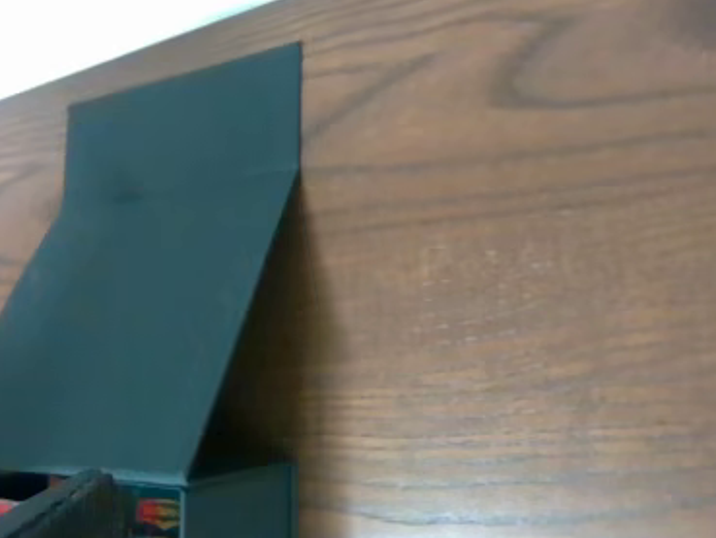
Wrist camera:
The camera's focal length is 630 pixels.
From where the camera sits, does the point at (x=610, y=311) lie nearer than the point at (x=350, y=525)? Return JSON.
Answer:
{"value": true}
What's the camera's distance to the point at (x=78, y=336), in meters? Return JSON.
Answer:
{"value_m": 0.370}
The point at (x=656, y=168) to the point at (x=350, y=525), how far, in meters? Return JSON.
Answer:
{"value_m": 0.230}
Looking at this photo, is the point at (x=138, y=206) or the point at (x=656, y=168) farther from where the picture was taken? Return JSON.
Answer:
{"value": "point at (x=138, y=206)"}
